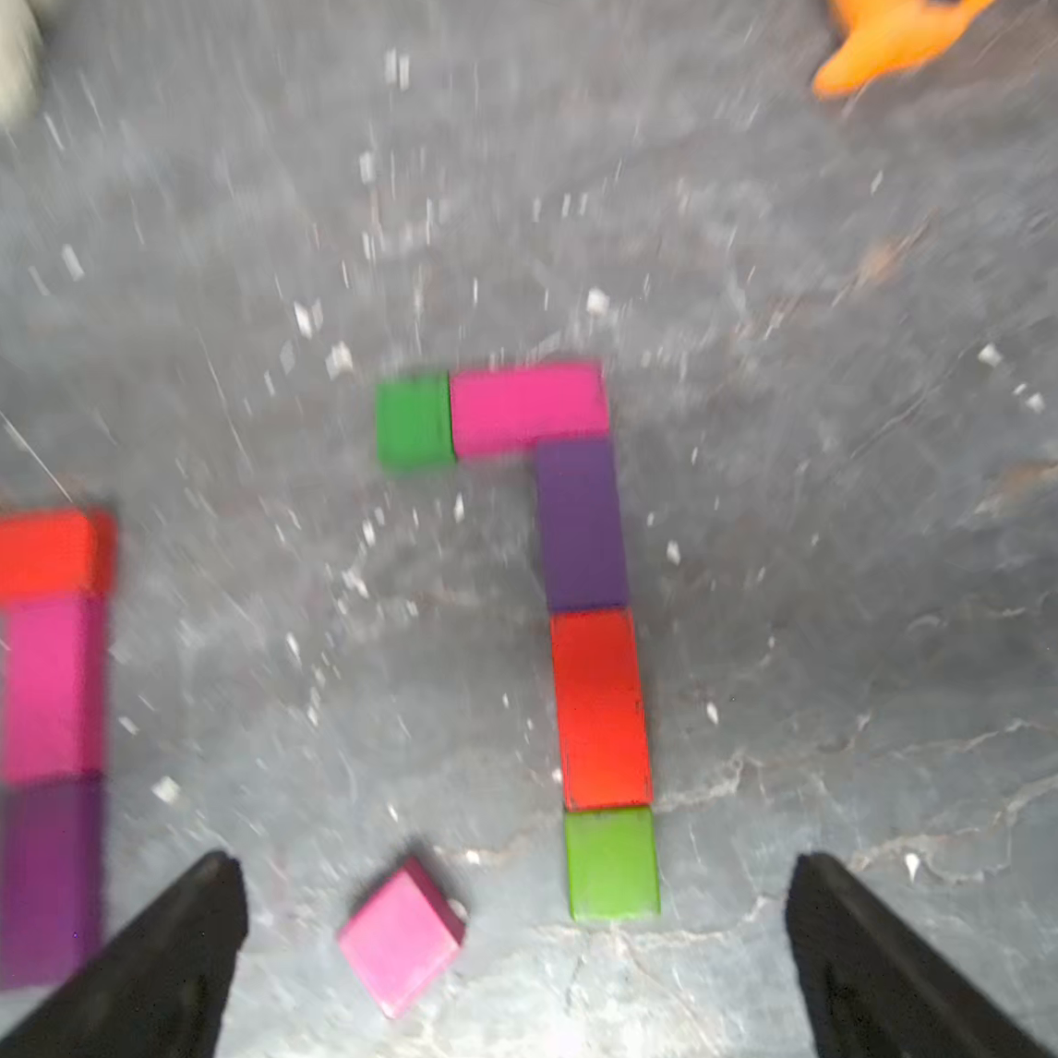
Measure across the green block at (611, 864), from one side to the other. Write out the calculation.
Real size ≈ 2.9 cm
Edge pixels: (568, 868), (655, 861)
Size in the image = √((655 - 568)² + (868 - 861)²) = 87 px
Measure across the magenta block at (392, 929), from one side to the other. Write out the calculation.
Real size ≈ 3.1 cm
Edge pixels: (366, 904), (438, 973)
Size in the image = √((438 - 366)² + (973 - 904)²) = 100 px
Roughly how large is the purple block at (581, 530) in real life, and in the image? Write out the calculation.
Real size ≈ 5.9 cm
Edge pixels: (573, 439), (588, 609)
Size in the image = √((588 - 573)² + (609 - 439)²) = 171 px
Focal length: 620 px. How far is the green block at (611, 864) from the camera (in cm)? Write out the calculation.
Depth = focal length · real size / size in the image = 620 · 2.9 / 87 = 20.7 cm
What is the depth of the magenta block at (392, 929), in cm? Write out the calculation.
Depth = focal length · real size / size in the image = 620 · 3.1 / 100 = 19.2 cm
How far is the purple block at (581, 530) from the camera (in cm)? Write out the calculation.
Depth = focal length · real size / size in the image = 620 · 5.9 / 171 = 21.4 cm
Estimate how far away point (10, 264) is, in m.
0.28
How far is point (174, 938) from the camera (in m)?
0.08
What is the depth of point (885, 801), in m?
0.22
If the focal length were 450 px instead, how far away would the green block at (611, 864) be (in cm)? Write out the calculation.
Depth = focal length · real size / size in the image = 450 · 2.9 / 87 = 15.0 cm
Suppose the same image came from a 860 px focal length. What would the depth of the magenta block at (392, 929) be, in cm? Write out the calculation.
Depth = focal length · real size / size in the image = 860 · 3.1 / 100 = 26.7 cm
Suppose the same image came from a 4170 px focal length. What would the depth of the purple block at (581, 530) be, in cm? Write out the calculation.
Depth = focal length · real size / size in the image = 4170 · 5.9 / 171 = 143.9 cm
